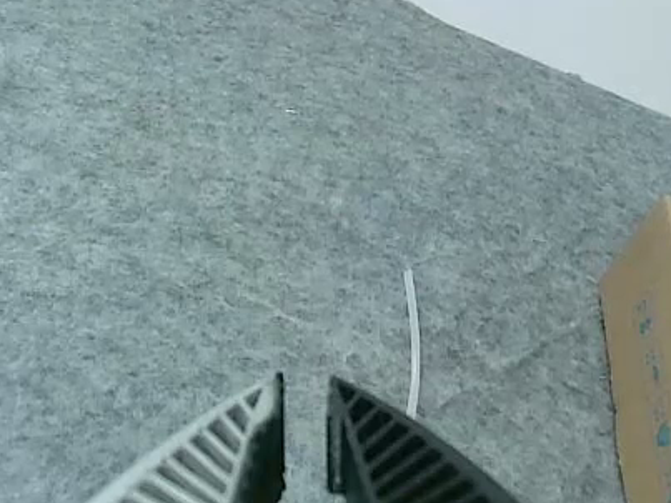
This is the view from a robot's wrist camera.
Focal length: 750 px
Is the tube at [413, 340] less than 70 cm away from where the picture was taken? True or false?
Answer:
true
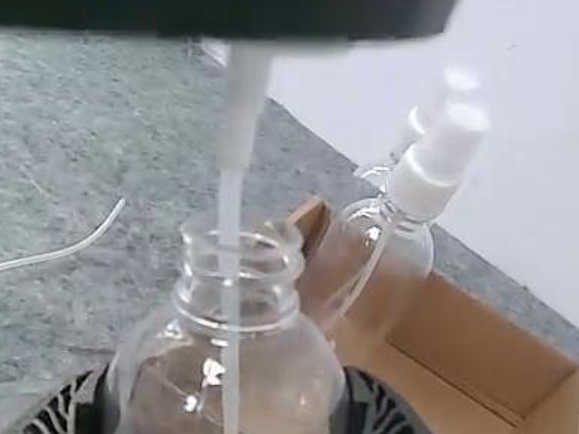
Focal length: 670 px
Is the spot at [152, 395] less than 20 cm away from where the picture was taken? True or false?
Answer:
true
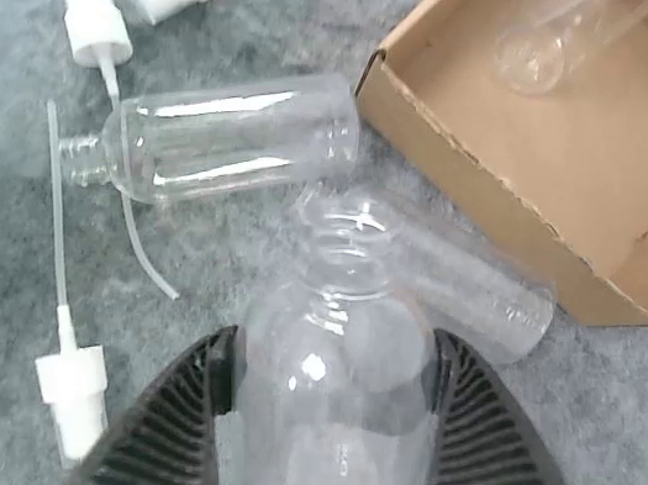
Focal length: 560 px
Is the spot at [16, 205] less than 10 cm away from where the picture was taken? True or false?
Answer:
false
